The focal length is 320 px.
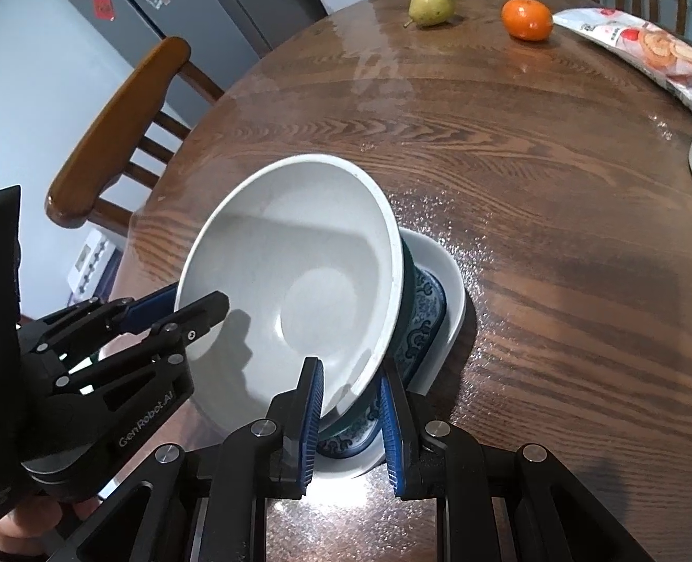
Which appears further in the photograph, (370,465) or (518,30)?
(518,30)

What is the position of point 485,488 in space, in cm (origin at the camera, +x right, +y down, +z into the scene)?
(3.0, 4.5, 5.5)

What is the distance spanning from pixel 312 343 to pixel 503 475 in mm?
128

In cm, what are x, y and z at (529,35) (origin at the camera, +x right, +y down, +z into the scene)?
(19.8, -26.8, 23.0)

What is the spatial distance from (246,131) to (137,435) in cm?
35.3

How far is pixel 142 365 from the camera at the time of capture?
0.372 ft

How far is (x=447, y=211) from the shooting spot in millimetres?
204

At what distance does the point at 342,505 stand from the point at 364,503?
14mm

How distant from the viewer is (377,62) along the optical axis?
0.312 m

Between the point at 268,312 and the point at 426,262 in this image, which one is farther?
the point at 268,312

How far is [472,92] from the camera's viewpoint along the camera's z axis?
24.1cm

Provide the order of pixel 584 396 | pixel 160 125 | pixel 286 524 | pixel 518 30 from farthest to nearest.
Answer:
pixel 160 125 > pixel 518 30 > pixel 286 524 > pixel 584 396

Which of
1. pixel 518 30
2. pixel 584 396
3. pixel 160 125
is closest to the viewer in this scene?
pixel 584 396

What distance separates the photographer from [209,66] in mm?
1042

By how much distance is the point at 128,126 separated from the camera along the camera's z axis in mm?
410

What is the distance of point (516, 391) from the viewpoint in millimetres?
146

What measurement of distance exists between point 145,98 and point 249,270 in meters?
0.496

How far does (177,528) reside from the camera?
48 mm

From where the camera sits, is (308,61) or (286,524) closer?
(286,524)

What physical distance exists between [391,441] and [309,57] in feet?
1.564

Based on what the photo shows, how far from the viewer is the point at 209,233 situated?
0.181 m

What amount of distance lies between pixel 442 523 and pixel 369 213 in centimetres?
13.0

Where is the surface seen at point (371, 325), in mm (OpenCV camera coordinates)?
(12, 21, 153)
